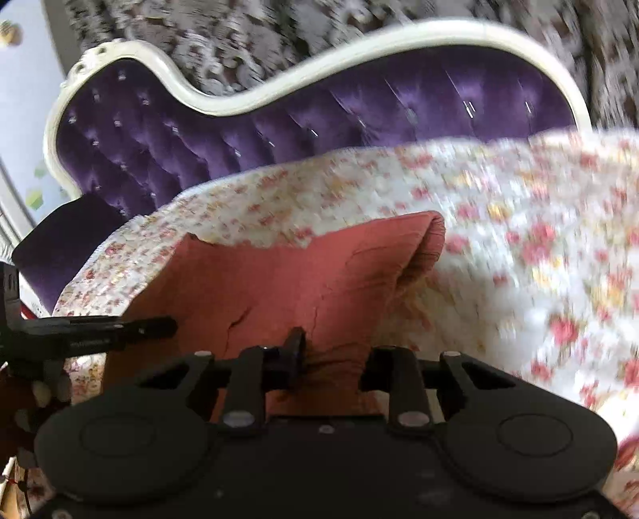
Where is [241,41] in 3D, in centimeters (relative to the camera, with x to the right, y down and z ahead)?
(-20.4, -51.1, 52.6)

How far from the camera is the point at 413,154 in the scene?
418 mm

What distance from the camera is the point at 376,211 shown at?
1.093 ft

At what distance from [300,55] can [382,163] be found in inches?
11.52

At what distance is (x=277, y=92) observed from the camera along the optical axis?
19.99 inches

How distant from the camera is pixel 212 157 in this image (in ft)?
2.05

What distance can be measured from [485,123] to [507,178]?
0.450 feet

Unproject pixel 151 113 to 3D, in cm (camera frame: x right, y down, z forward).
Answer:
(-44.6, -37.4, 58.2)

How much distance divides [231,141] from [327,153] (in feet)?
0.78

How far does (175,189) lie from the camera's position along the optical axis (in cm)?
68.6

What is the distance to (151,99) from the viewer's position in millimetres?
566

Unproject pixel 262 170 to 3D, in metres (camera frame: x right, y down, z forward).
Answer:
(-0.133, -0.183, 0.564)

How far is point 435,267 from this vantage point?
240 mm

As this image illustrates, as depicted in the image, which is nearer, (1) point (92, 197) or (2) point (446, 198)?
(2) point (446, 198)

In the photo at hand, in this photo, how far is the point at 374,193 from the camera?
367 millimetres

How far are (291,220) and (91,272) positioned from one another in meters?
0.49

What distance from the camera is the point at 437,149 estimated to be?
40.9 cm

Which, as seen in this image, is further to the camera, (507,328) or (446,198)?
(446,198)

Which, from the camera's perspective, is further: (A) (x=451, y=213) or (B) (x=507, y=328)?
(A) (x=451, y=213)

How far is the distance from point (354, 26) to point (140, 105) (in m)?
0.55

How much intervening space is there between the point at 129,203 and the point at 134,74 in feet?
1.18

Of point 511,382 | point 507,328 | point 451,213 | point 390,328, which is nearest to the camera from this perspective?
point 511,382

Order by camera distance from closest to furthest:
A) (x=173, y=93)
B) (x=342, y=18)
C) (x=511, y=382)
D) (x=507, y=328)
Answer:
(x=511, y=382) → (x=507, y=328) → (x=342, y=18) → (x=173, y=93)
